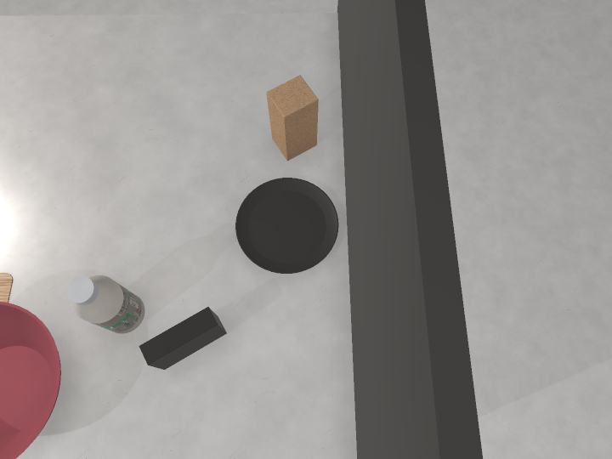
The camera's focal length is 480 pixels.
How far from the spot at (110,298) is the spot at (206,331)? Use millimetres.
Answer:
116
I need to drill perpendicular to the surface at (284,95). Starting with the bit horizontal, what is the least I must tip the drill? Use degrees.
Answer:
90
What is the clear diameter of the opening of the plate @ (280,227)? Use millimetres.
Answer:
145
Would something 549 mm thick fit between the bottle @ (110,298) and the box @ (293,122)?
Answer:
No
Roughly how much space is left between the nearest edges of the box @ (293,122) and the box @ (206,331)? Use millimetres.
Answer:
255
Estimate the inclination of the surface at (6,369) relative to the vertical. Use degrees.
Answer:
90
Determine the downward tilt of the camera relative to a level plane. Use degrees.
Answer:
69
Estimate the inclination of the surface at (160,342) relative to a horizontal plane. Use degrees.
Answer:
0
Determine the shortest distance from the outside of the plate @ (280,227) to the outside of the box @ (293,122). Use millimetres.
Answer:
33
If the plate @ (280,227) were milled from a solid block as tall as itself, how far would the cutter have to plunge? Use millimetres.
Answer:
8
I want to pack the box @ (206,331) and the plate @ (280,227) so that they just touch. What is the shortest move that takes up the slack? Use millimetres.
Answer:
87
